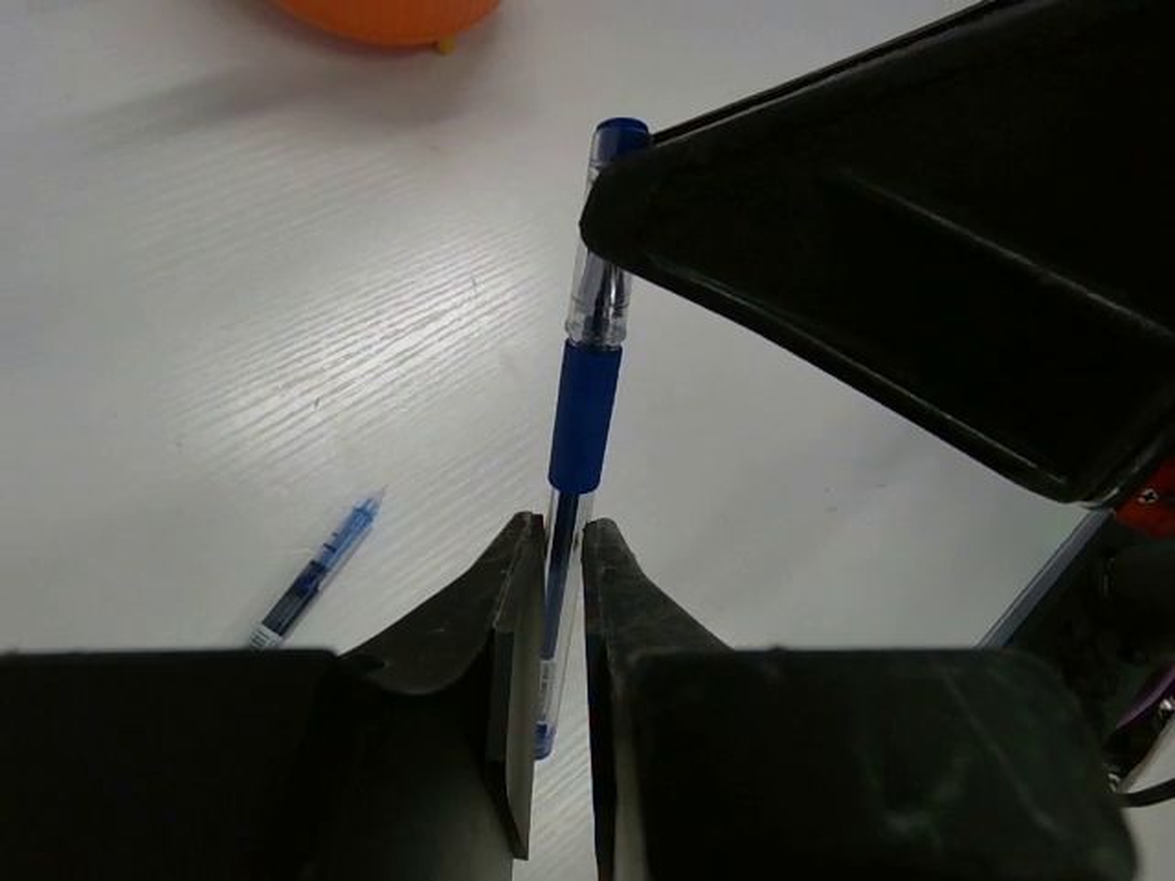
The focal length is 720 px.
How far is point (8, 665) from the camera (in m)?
0.034
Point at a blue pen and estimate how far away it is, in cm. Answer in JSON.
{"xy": [353, 531], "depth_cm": 26.9}
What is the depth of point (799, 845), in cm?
2.9
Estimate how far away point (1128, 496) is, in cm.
9.6
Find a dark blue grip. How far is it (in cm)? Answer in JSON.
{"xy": [590, 375], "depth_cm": 13.2}
